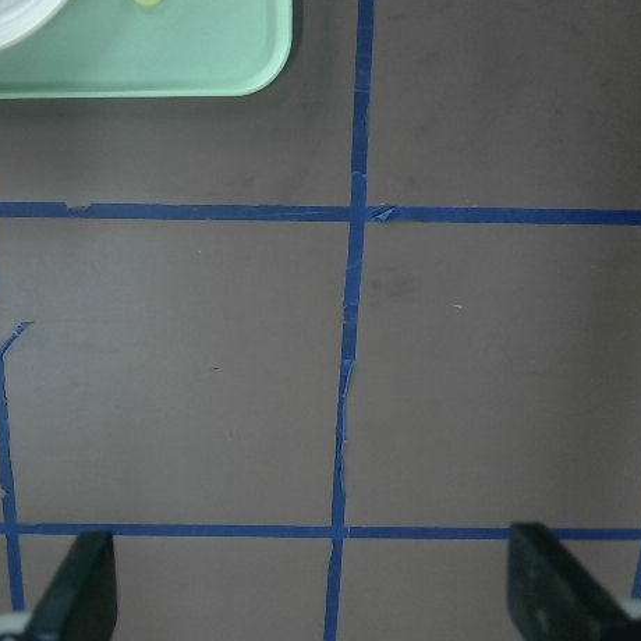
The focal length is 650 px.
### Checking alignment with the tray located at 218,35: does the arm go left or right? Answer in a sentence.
The side of the gripper that the tray located at 218,35 is on is the left.

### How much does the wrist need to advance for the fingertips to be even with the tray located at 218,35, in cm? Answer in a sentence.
Moving straight along its axis, the tool tip reaches the level of the tray located at 218,35 after 25.0 cm.

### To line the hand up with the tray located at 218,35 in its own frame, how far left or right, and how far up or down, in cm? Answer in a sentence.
To line the gripper up with the tray located at 218,35 in its own frame, it should move 3.9 cm left and 19.7 cm up.

